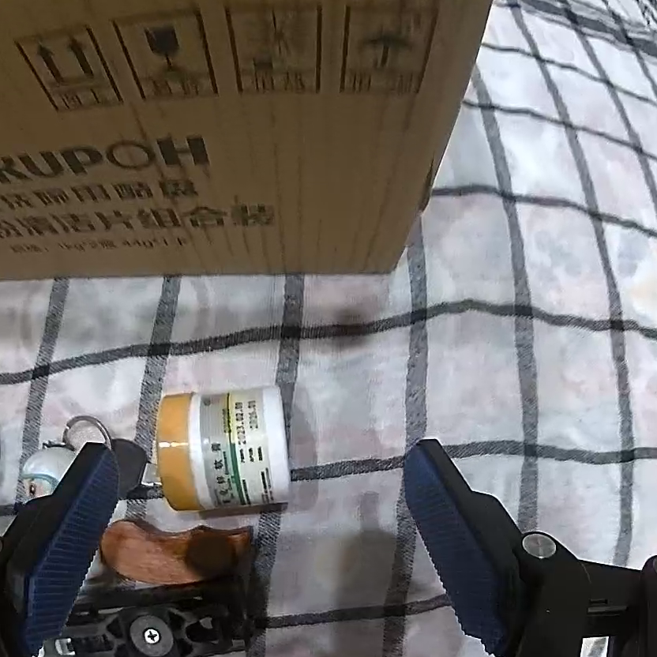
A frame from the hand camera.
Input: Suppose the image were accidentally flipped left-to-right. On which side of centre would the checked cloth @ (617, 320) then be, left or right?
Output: Left.
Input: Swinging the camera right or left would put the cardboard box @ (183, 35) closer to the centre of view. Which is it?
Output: Left.
